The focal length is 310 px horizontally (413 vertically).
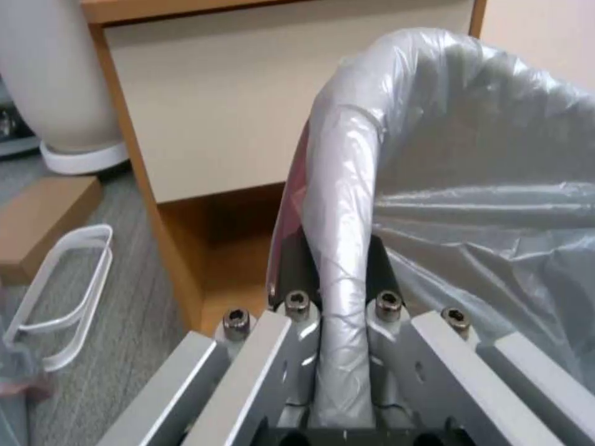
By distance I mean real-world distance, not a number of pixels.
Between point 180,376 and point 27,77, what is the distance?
1.026 metres

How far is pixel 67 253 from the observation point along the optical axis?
765 mm

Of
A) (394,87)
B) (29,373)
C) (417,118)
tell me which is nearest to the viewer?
(394,87)

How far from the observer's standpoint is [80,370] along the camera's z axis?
1.827ft

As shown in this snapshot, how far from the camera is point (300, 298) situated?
0.315 ft

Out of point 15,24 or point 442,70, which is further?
point 15,24

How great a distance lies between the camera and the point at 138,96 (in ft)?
1.020

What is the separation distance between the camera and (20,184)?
102.5cm

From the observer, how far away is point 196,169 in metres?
0.356

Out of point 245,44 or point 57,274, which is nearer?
point 245,44

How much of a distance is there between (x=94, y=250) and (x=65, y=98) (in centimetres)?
32.9

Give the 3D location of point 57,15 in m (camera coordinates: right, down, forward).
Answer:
(-0.585, -0.379, 0.737)

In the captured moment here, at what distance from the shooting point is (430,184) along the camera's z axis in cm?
15.3

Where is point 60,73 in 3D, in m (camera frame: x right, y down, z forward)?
(-0.619, -0.292, 0.788)

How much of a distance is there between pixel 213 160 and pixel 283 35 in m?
0.129

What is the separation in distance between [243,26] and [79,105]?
77.9 cm

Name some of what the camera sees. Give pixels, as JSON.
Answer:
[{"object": "bag", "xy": [297, 184]}]

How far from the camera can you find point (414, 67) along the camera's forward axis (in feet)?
0.336
